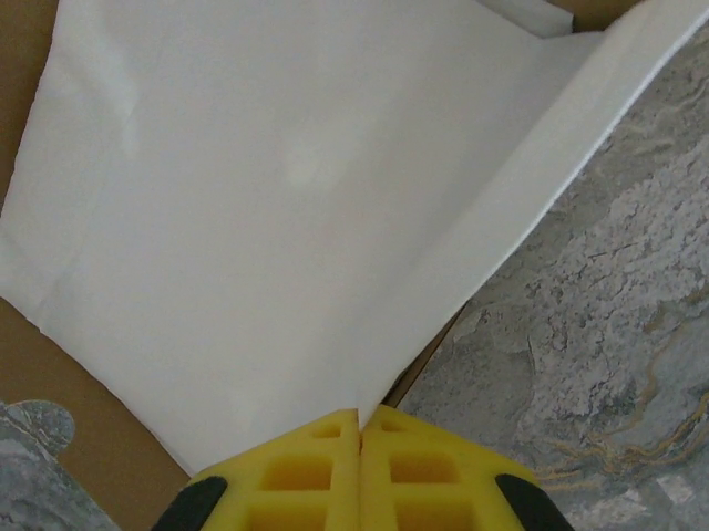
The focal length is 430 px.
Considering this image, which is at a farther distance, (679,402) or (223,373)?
(223,373)

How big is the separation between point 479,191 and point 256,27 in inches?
3.66

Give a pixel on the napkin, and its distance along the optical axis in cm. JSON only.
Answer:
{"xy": [277, 199], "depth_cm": 15.8}

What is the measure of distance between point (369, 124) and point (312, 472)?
0.109 meters

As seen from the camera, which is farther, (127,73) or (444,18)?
(127,73)

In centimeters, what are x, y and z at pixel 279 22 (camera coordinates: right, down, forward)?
(-2.5, -8.0, 14.1)

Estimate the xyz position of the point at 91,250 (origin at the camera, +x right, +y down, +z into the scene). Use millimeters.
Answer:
(-118, -7, 191)

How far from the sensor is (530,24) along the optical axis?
0.125m

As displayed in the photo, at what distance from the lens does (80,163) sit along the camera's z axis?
18.8 centimetres

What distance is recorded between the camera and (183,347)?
0.179 metres

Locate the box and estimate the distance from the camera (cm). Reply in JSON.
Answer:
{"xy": [55, 365], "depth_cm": 19.3}

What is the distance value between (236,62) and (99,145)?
0.077 meters

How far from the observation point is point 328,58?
139mm

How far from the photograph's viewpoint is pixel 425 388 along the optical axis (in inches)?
6.56

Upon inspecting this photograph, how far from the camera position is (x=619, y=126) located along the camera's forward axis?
5.20 inches

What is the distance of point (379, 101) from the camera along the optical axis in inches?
5.52

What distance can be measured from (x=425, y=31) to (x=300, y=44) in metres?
0.040

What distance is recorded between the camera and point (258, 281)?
0.166 meters
